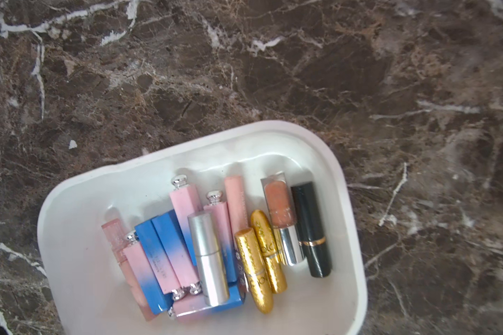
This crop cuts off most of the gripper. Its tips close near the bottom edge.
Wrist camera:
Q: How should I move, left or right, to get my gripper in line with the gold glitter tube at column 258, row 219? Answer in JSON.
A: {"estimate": "right"}
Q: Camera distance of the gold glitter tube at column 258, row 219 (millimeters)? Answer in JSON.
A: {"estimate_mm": 218}
